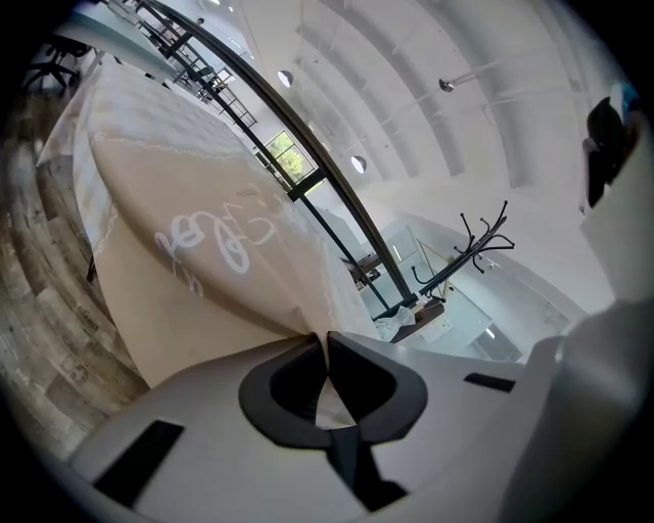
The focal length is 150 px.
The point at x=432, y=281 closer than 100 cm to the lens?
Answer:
yes
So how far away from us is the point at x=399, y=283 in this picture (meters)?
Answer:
The camera is 1.07 m from the point at x=399, y=283.
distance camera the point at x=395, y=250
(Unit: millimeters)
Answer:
Approximately 3937 mm.
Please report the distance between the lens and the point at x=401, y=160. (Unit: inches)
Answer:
The camera is 145 in from the point at x=401, y=160.
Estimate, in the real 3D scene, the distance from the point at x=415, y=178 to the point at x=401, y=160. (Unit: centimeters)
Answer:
roughly 64 cm
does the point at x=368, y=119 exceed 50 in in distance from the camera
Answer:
yes
